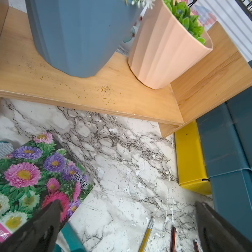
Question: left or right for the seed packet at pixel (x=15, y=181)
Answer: Left.

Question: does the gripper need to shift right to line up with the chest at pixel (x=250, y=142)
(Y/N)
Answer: Y.

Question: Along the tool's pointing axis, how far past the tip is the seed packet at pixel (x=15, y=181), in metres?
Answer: 0.064 m.

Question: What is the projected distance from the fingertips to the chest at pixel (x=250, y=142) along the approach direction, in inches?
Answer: 5.5 in.

